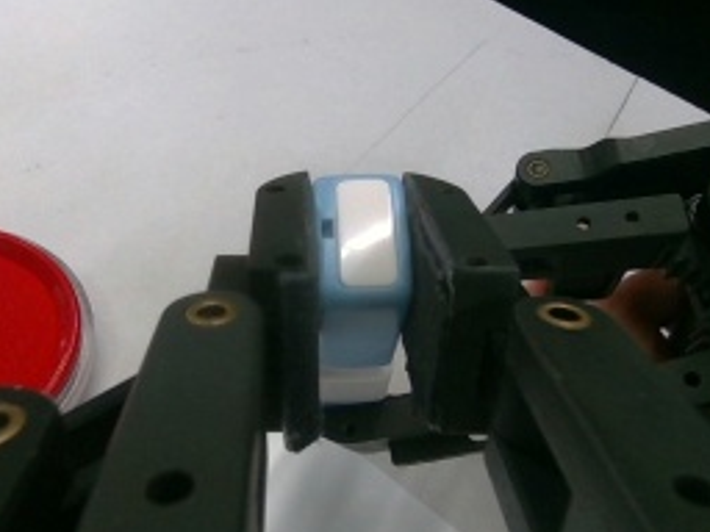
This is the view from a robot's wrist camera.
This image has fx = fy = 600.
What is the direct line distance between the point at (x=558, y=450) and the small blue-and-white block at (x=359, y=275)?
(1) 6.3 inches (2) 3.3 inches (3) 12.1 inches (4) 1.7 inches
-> 4
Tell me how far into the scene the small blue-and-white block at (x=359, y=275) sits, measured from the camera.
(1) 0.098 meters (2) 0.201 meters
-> 1
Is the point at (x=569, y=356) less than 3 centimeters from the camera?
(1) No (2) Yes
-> 1
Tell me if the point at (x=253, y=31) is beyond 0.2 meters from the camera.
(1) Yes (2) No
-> 1
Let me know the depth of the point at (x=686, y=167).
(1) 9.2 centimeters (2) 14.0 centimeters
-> 2
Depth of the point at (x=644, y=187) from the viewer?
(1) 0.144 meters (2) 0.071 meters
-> 1
